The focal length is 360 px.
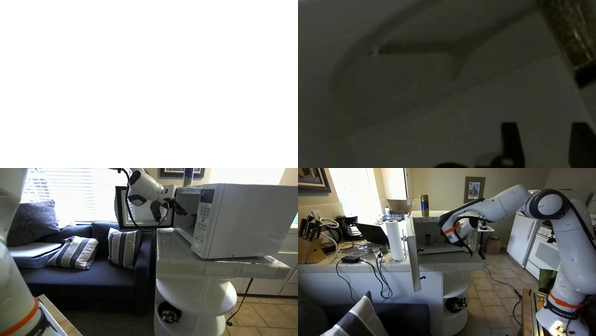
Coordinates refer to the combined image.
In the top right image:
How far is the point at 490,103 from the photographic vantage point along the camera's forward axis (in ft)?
1.763

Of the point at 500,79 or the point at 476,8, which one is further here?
the point at 500,79

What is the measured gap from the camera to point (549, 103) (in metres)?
0.542

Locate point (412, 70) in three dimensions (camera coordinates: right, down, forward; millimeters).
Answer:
(-34, -13, 374)

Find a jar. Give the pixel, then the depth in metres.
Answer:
[579,28], 0.302 metres

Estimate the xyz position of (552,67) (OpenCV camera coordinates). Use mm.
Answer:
(167, -26, 558)

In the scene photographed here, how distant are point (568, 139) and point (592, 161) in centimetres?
41.7

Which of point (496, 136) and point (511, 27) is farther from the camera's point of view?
point (496, 136)

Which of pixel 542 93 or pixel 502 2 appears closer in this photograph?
pixel 502 2

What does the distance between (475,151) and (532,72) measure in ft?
0.500

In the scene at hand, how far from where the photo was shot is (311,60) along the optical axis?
26.5 centimetres

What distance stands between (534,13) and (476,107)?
209 mm

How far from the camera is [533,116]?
0.535 metres

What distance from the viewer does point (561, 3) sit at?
312 mm

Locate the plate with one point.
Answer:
(436,21)

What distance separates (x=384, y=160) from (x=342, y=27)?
0.995 ft

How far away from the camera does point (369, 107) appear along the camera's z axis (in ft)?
1.394

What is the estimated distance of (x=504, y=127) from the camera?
0.160 m

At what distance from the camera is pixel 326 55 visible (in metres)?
0.268
